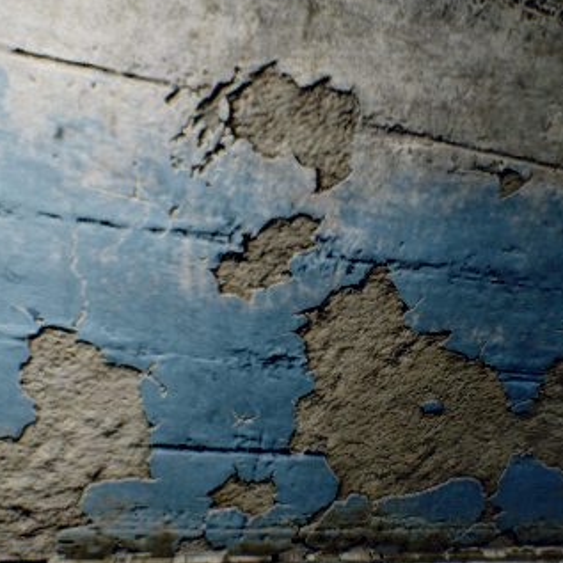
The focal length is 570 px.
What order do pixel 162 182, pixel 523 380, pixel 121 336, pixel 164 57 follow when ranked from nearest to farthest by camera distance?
pixel 164 57 → pixel 162 182 → pixel 121 336 → pixel 523 380

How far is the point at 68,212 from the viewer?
4.61 ft

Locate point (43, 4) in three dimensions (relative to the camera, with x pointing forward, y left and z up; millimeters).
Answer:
(1239, 447, 535)

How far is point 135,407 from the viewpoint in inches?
64.2

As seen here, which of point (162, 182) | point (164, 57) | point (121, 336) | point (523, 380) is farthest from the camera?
point (523, 380)

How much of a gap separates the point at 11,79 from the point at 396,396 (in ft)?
4.06

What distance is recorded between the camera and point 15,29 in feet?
4.12

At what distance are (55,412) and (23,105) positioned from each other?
2.56 feet

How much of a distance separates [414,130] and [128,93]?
646 mm

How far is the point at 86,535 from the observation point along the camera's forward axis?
70.9 inches

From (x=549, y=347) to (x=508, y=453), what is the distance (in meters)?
0.43

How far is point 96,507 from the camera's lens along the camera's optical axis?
69.3 inches

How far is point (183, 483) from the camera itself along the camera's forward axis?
5.75 feet

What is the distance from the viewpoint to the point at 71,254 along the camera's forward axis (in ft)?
4.75

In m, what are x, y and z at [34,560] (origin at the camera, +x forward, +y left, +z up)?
(1.82, 0.72, -0.85)

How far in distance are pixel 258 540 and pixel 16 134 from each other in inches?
54.1

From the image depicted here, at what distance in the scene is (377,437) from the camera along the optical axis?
175 centimetres

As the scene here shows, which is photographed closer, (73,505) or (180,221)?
(180,221)

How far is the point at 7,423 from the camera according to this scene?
1621 mm

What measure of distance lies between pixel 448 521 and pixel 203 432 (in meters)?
0.95

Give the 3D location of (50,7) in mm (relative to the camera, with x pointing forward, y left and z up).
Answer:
(1243, 436, 531)
